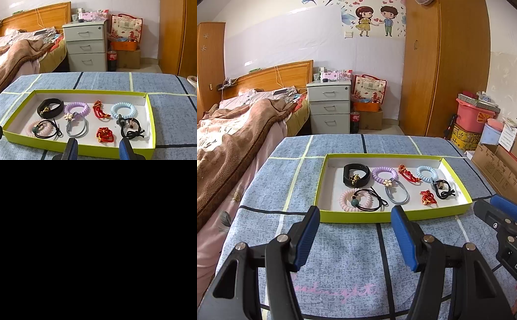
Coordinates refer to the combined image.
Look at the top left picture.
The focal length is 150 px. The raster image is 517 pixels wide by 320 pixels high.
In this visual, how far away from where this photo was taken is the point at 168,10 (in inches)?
46.09

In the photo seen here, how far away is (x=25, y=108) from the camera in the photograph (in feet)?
1.034

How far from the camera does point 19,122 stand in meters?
0.285

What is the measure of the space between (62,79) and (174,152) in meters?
0.372

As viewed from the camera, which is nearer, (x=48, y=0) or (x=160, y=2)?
(x=160, y=2)

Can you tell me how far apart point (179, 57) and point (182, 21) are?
10.87 inches

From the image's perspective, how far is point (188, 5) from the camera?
78.5 cm

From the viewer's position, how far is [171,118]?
10.88 inches

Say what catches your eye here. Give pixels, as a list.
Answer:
- light blue coil tie (123, 110)
- black band (50, 108)
- shallow lime-green tray (81, 149)
- purple coil tie (77, 109)

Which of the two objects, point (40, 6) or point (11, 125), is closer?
point (11, 125)

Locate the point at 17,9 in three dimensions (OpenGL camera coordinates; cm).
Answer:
(-113.8, 107.7, -176.2)

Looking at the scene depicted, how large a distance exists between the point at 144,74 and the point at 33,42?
1203 millimetres

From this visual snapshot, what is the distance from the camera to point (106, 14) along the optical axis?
1541 millimetres

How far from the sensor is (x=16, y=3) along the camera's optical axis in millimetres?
1727

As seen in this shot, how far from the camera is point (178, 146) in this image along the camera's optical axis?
21.2 centimetres

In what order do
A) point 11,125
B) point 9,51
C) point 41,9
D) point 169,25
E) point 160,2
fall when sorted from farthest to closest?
point 41,9
point 160,2
point 169,25
point 9,51
point 11,125

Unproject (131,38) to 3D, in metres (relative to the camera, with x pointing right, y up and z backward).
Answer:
(0.365, 0.473, -1.599)

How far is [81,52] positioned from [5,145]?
1277 mm
